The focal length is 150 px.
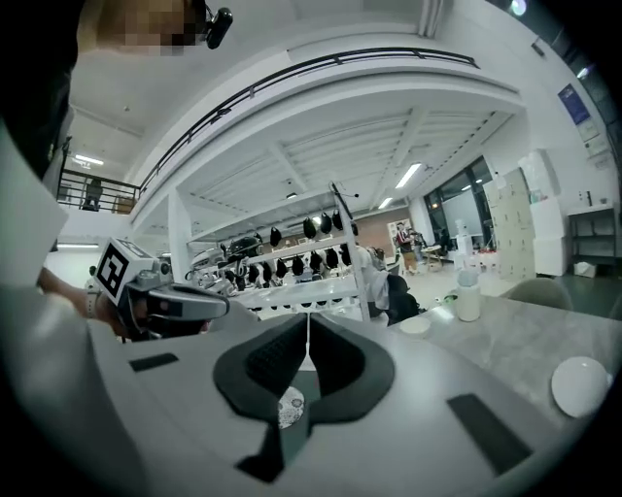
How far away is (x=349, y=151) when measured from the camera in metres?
2.256

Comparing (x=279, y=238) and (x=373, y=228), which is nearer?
(x=279, y=238)

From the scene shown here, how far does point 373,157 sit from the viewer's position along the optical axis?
2.510 metres

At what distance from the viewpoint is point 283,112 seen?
1.221 m

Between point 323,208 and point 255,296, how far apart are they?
127.1cm

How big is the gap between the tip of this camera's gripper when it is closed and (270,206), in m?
1.334

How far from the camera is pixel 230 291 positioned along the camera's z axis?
176.3cm

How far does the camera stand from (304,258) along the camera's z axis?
6.303ft

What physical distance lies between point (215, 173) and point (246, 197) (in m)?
1.236

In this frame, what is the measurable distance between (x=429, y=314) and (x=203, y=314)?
727 millimetres

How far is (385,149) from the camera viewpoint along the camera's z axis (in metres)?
2.264

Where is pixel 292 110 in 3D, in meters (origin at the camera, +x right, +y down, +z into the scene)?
(-0.186, -1.368, 1.201)

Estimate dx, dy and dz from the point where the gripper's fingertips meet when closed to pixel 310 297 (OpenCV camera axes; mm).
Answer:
(10, 398, 1059)

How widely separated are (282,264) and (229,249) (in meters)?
0.729

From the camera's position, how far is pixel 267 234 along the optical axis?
207.1 cm

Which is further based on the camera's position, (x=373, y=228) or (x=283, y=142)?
(x=373, y=228)

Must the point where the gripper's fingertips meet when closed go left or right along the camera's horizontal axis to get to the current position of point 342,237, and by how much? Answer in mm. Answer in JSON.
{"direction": "right", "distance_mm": 256}

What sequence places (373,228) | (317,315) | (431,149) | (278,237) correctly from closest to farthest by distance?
1. (317,315)
2. (278,237)
3. (431,149)
4. (373,228)

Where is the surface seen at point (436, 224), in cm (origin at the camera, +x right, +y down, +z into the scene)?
(421.2, -60.4, 398.0)

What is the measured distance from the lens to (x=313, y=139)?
1832 millimetres

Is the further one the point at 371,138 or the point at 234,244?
the point at 371,138

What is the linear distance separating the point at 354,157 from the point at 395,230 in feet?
9.779

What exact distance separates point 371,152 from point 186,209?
10.439 feet

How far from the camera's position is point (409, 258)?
3.772 meters

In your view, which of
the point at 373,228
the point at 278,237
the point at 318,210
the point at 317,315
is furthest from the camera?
the point at 373,228

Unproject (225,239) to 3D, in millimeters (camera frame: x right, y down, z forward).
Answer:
(-1249, -53, 2008)

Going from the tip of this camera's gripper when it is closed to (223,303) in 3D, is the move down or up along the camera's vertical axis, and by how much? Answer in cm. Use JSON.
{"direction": "down", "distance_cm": 2.3}
